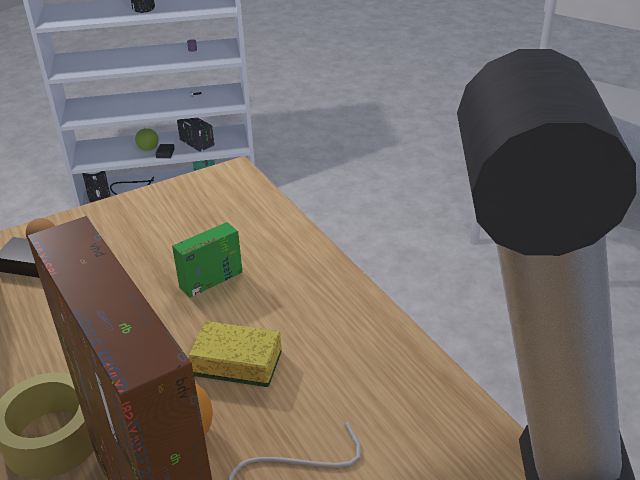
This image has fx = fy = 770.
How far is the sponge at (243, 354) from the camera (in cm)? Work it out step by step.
Actual size ≈ 10.1 cm
Edges: (192, 347), (278, 360)
Size in the image = √((278 - 192)² + (360 - 347)²) = 87 px
Distance = focal length · actual size / size in the image = 770 · 10.1 / 87 = 89.4 cm
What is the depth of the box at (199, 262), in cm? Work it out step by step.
Actual size ≈ 9.0 cm
Edges: (177, 272), (239, 245)
Size in the image = √((239 - 177)² + (272 - 245)²) = 68 px
Distance = focal length · actual size / size in the image = 770 · 9.0 / 68 = 101.9 cm
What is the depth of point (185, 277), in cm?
99.5
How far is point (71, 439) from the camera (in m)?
0.780
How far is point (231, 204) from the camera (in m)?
1.190
